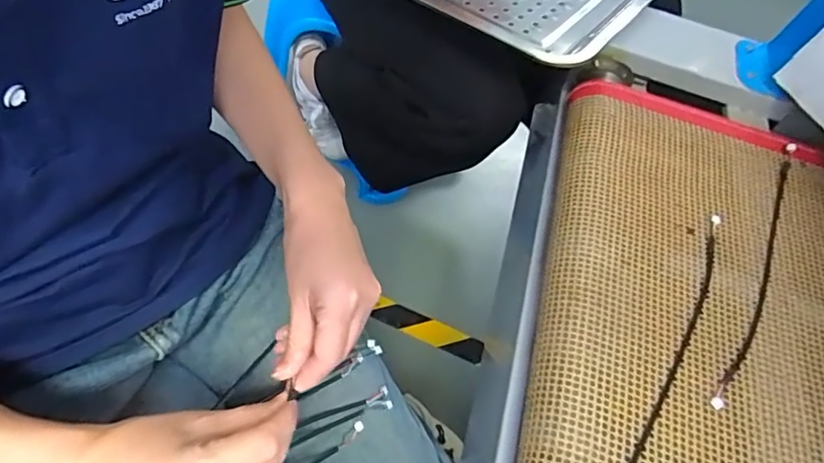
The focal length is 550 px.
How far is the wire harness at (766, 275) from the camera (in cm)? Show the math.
Edge pixels: (796, 147), (720, 410)
Actual size ≈ 23.0 cm
Size in pixels = √((796 − 720)² + (410 − 147)²) = 274 px
Depth = focal length × actual size ÷ size in pixels = 550 × 23.0 ÷ 274 = 46.2 cm
